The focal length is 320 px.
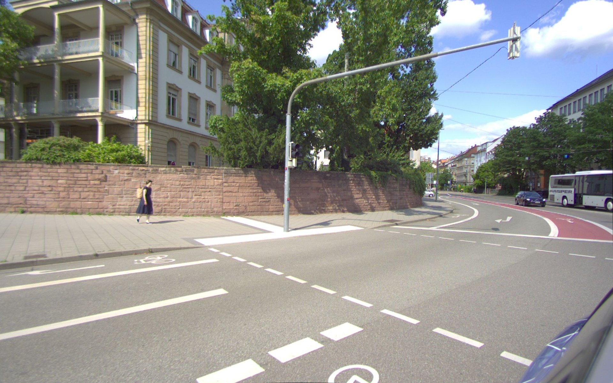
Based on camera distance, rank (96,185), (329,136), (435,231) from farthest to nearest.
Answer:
(329,136) → (96,185) → (435,231)

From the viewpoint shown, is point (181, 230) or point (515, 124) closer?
point (181, 230)

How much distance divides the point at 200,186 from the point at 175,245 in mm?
6977

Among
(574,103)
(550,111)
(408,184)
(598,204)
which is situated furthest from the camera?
(574,103)

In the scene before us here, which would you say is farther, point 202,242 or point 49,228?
point 49,228

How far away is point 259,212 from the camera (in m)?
16.1

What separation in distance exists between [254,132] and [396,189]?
12.3 meters

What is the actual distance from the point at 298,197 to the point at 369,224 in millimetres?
4564

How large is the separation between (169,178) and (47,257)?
326 inches

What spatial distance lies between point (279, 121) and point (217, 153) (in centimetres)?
350

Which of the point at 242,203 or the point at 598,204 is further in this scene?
the point at 598,204

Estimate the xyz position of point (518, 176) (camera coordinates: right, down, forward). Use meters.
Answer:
(48.89, -2.48, 71.60)

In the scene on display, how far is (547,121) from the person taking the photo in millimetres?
56287

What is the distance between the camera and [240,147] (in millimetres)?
15708

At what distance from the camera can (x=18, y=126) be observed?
2924 centimetres

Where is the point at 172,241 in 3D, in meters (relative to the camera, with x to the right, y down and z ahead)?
(-3.66, 1.45, 8.93)

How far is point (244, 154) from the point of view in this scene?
14730 millimetres

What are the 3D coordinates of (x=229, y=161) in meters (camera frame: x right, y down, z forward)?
(-3.59, -1.26, 15.52)

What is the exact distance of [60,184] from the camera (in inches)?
542

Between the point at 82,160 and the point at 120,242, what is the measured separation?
812 centimetres

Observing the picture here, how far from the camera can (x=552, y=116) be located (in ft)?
185

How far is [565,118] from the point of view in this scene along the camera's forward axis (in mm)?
56075

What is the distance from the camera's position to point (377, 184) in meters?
20.7
